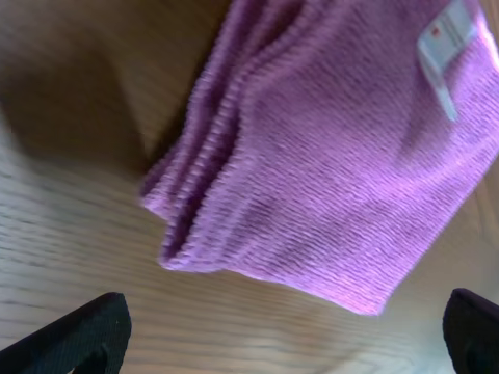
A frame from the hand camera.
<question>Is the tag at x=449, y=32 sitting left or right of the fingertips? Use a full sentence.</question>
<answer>Measured against the claw, the tag at x=449, y=32 lies right.</answer>
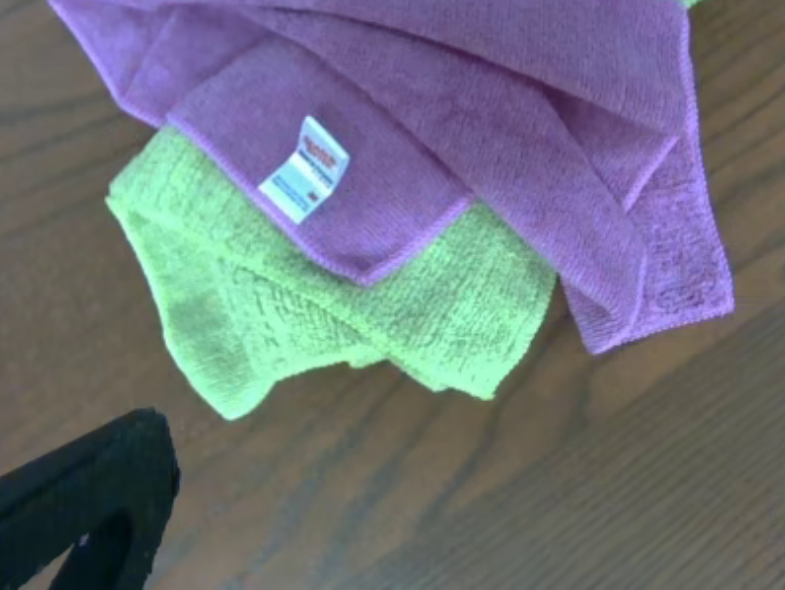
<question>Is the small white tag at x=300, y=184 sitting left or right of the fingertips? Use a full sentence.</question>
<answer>Measured against the claw, the small white tag at x=300, y=184 lies left.</answer>
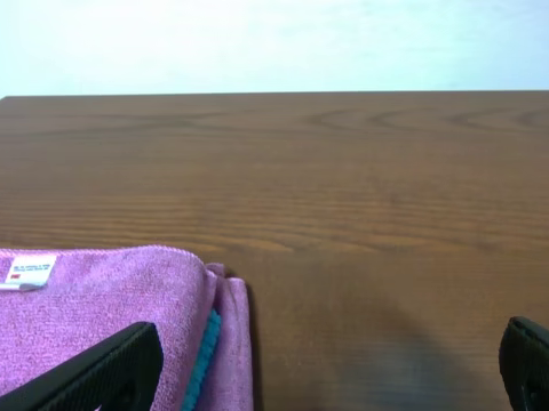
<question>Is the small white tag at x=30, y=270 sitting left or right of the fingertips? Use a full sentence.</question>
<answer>Measured against the claw, the small white tag at x=30, y=270 lies left.</answer>
